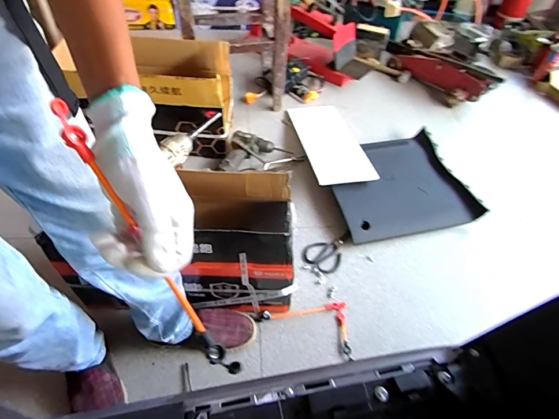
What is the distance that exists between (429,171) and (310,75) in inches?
26.83

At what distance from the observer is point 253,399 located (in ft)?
1.528

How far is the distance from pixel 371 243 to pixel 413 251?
127 millimetres

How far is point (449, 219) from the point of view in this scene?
1049mm

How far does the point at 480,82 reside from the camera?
140.2 centimetres

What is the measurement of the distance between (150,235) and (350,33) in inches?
59.36

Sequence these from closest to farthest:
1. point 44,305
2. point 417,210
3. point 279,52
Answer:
point 44,305 → point 417,210 → point 279,52

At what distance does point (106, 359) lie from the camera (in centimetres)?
76.6

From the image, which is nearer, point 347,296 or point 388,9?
point 347,296

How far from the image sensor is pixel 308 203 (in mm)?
1095

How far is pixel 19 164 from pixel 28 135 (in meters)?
0.044

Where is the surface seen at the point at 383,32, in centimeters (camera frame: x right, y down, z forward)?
(44.2, -75.0, 158.6)

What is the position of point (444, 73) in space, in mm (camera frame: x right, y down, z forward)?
(659, -543, 1494)

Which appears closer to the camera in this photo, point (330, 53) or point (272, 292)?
point (272, 292)

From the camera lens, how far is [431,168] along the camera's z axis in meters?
1.174

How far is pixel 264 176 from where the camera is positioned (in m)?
0.796

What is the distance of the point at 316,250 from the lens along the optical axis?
1.010 metres

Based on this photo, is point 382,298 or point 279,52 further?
point 279,52

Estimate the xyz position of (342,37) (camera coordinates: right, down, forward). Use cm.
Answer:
(25.5, -69.8, 152.0)

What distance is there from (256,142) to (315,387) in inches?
34.22

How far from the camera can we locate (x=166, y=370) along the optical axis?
0.797 metres

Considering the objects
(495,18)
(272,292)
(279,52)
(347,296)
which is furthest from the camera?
(495,18)

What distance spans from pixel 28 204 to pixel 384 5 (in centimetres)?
171.1
